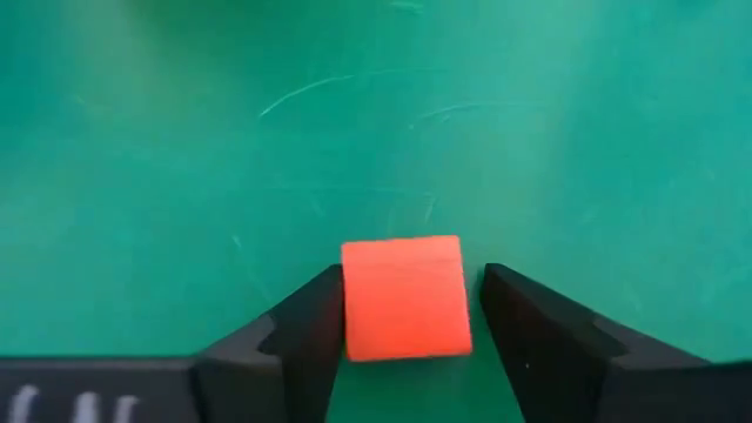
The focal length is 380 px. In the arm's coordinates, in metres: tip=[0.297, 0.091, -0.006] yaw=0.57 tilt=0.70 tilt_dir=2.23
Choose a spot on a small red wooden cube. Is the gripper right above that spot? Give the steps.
Small red wooden cube: at (404, 297)
Spot straight below the gripper: (414, 278)
Gap right in the picture ≈ -0.003 m
Gap up in the picture ≈ -0.008 m
Picture right, in the arm's axes = (cos(yaw), sin(yaw)) = (cos(0.57), sin(0.57)) = (0.842, 0.540)
Picture up, in the arm's axes = (-sin(yaw), cos(yaw)) = (-0.540, 0.842)
Move = gap right × picture right + gap up × picture up = -0.003 × (0.842, 0.540) + (-0.008) × (-0.540, 0.842) = (0.002, -0.008) m
Target = tip + move = (0.297, 0.091) + (0.002, -0.008) = (0.299, 0.083) m
Length of the move = √(0.002² + (-0.008)²) = 0.008 m
Lined up (within 0.02 m)? 0.008 < 0.02, so yes
